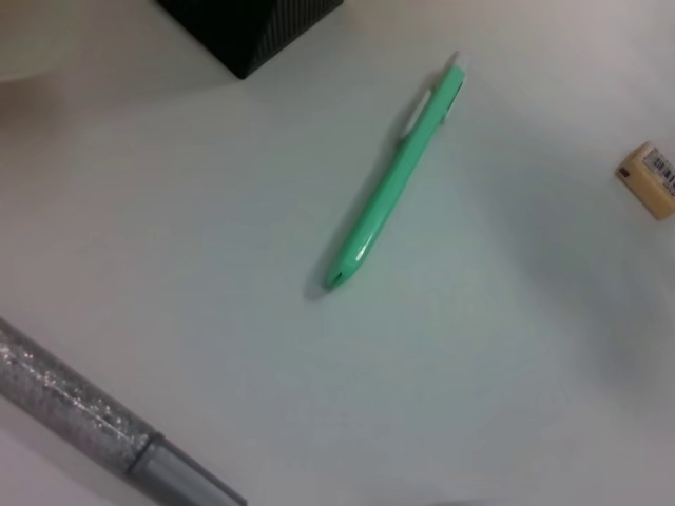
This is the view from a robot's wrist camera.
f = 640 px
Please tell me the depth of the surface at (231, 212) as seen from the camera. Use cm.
22.4 cm.
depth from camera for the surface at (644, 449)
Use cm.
25.3 cm.
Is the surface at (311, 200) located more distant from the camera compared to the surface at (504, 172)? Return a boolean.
False
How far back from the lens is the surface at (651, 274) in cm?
29.3 cm.
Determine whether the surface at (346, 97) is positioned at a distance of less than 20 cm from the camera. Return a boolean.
False
